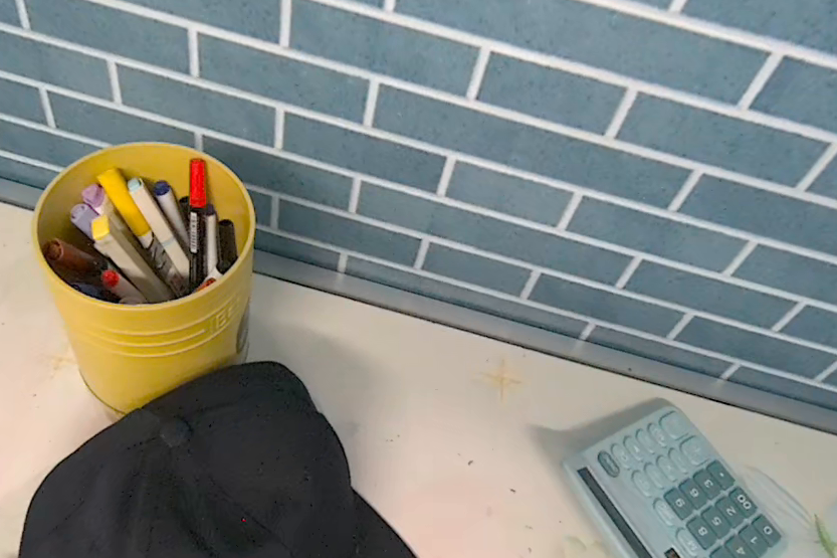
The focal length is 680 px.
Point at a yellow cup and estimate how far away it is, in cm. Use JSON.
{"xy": [146, 349], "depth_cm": 37.4}
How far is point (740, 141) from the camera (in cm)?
42.6
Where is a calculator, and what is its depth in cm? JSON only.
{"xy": [694, 538], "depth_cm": 46.7}
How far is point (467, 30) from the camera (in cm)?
41.1
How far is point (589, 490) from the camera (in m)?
0.455
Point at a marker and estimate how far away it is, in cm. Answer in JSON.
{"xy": [119, 248], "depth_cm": 38.6}
